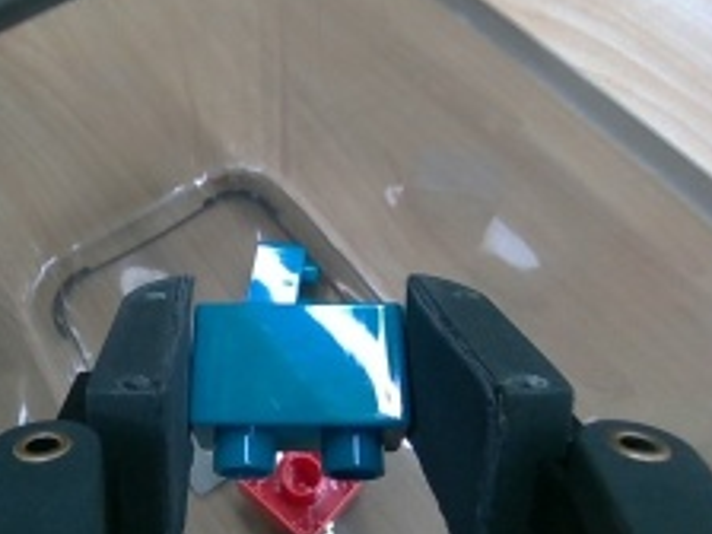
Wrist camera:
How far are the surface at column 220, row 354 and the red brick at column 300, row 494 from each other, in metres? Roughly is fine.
0.14
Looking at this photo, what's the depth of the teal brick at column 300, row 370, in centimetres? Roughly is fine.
10
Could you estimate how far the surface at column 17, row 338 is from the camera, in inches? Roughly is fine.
10
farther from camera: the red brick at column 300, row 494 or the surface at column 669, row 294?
red brick at column 300, row 494
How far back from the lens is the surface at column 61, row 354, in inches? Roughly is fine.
10
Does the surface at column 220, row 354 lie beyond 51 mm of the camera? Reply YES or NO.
YES
